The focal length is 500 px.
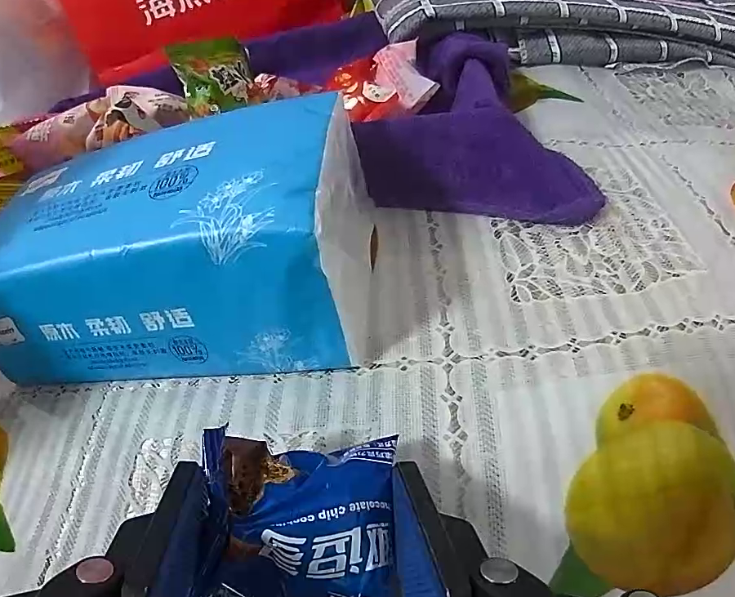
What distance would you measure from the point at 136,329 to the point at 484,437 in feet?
0.360

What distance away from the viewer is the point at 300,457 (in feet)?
0.375

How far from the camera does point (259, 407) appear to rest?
150 millimetres

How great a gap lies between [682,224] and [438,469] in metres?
0.142

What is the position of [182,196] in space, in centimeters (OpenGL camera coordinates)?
(-5.2, 3.0, -13.5)

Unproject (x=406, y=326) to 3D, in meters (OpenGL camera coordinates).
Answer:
(0.013, -0.009, -0.164)

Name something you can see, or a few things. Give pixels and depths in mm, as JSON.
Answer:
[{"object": "blue chocolate chip cookie packet", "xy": [318, 541], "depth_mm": 95}, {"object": "fruit-print tablecloth", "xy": [656, 296], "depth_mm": 152}, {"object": "blue tissue pack", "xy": [166, 255], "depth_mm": 128}]

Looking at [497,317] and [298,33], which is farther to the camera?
[298,33]

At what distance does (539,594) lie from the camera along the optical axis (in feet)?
0.215

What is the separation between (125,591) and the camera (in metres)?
0.059

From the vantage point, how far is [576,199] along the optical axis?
18.4cm

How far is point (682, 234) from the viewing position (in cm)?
17.0

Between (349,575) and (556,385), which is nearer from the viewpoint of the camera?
(349,575)

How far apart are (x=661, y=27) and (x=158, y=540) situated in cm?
37.5

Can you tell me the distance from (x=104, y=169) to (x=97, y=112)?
0.081 m

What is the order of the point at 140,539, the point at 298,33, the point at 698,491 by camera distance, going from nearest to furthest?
the point at 140,539 < the point at 698,491 < the point at 298,33

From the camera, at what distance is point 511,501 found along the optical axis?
11.5 centimetres

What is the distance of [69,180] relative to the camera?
6.60 inches
